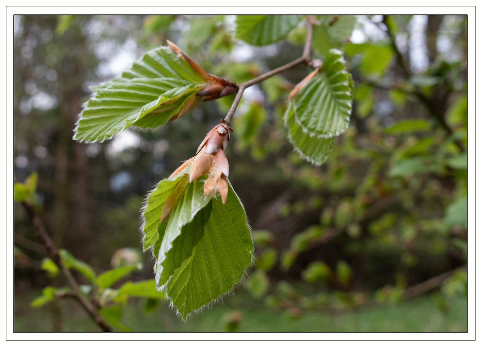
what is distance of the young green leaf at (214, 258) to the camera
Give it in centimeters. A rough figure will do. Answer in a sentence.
Seen from the camera, the young green leaf at (214, 258) lies at a depth of 12 cm.
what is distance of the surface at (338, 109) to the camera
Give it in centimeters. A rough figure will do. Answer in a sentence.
Seen from the camera, the surface at (338, 109) lies at a depth of 15 cm.
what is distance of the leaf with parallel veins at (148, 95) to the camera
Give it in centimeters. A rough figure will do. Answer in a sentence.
Seen from the camera, the leaf with parallel veins at (148, 95) lies at a depth of 13 cm.
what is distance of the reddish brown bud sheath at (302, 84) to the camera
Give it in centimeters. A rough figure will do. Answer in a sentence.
Seen from the camera, the reddish brown bud sheath at (302, 84) lies at a depth of 16 cm.
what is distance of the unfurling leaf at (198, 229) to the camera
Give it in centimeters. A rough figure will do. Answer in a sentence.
Seen from the camera, the unfurling leaf at (198, 229) lies at a depth of 12 cm.
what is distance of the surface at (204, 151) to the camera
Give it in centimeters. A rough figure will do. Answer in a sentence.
Seen from the camera, the surface at (204, 151) lies at a depth of 12 cm.
